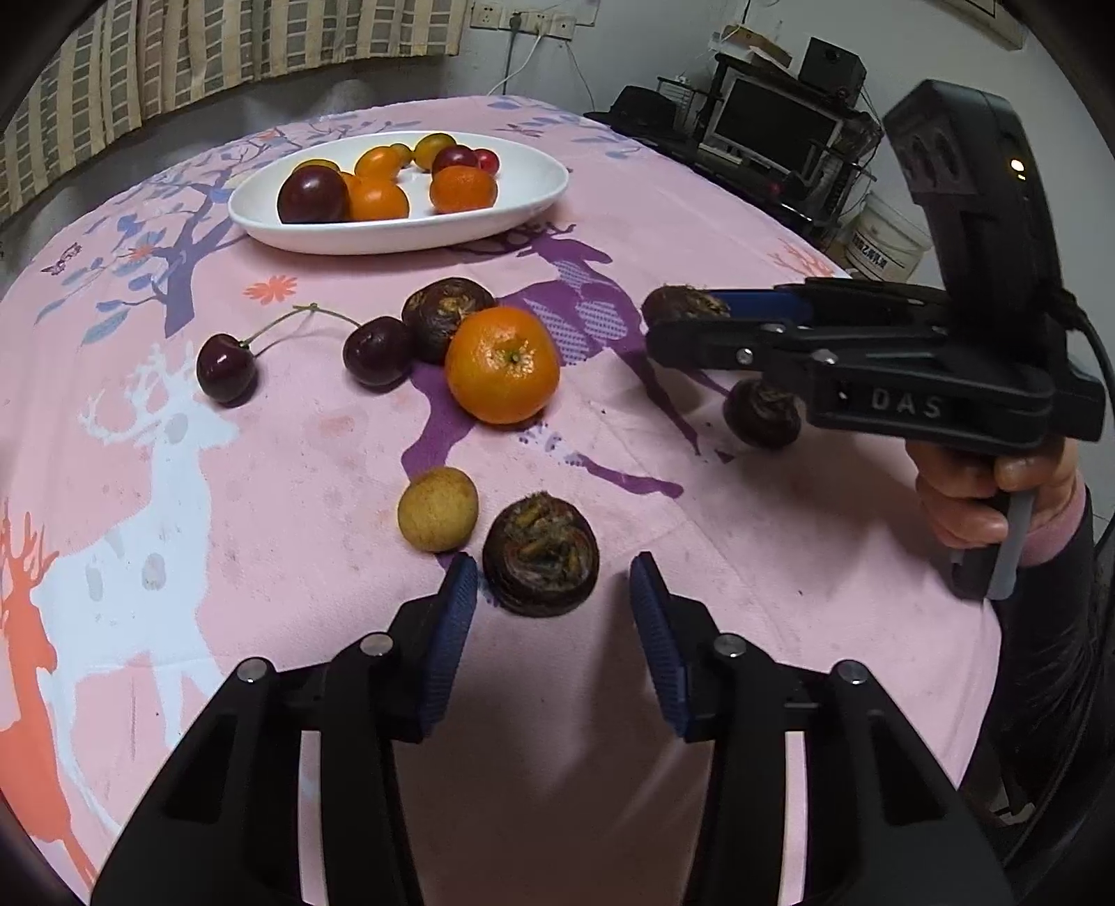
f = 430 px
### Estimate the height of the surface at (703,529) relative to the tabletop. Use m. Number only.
0.000

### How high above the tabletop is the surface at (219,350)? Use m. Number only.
0.022

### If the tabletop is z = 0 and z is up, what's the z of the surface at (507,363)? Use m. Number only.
0.026

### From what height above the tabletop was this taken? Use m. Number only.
0.123

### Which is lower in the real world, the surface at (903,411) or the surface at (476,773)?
surface at (476,773)

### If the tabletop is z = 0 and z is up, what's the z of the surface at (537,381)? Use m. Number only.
0.021

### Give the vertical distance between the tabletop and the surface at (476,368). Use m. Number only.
0.024

